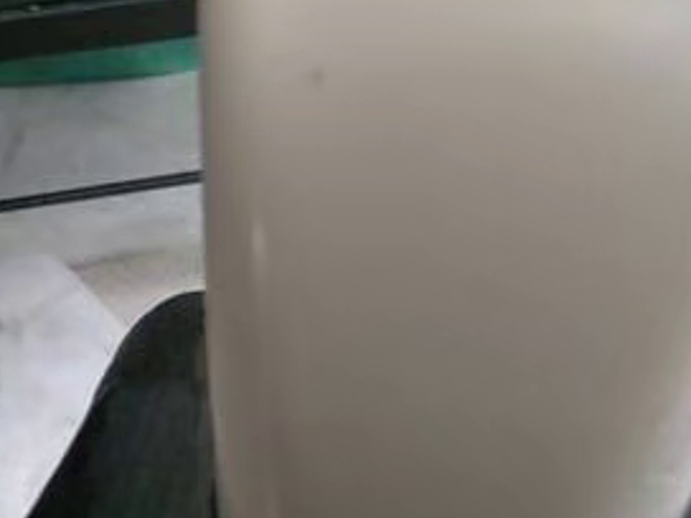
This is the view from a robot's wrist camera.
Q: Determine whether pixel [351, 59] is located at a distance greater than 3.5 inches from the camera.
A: no
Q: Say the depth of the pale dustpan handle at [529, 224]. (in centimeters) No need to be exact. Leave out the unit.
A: 6
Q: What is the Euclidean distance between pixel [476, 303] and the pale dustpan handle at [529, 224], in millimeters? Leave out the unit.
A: 6
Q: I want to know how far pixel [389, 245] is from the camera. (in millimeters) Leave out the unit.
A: 62
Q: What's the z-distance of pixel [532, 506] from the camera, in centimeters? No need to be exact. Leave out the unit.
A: 7
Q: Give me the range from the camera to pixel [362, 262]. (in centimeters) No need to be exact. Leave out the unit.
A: 6
